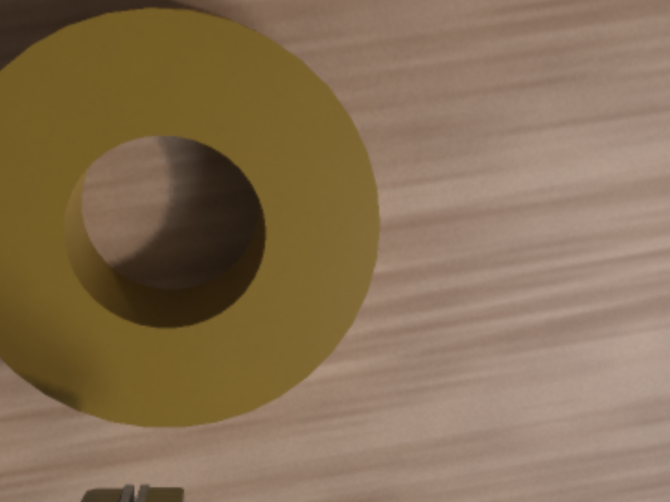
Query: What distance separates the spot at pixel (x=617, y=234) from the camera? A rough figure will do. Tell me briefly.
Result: Roughly 6 in from the viewpoint.
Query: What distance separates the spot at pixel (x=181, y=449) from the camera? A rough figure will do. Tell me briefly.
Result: Roughly 6 in from the viewpoint.
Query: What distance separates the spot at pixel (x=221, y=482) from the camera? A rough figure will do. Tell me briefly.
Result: Roughly 6 in from the viewpoint.
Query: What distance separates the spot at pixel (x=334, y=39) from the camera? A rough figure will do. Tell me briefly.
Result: Roughly 6 in from the viewpoint.
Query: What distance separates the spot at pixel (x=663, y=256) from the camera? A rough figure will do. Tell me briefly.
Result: Roughly 6 in from the viewpoint.
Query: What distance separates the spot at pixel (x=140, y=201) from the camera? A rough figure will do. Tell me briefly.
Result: Roughly 6 in from the viewpoint.
